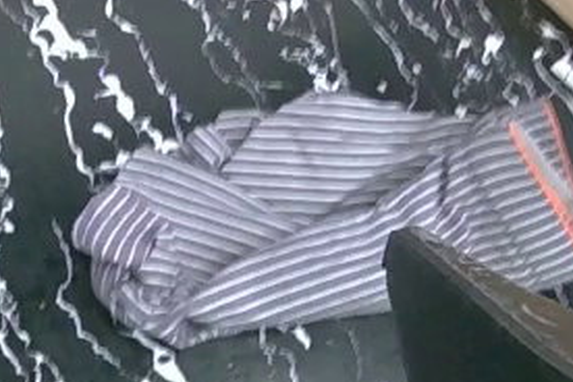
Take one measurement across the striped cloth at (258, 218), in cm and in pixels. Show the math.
Actual span ~ 26.6 cm
Edge pixels: (78, 247), (570, 168)
Span in pixels = sqrt((570 - 78)**2 + (247 - 168)**2) = 498 px
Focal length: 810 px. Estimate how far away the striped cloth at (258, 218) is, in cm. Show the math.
Depth = focal length * actual span / span in pixels = 810 * 26.6 / 498 = 43.3 cm
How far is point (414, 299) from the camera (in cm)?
13.4
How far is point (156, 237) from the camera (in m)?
0.418
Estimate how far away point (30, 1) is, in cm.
47.5
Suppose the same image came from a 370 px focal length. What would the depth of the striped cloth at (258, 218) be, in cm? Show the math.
Depth = focal length * actual span / span in pixels = 370 * 26.6 / 498 = 19.8 cm
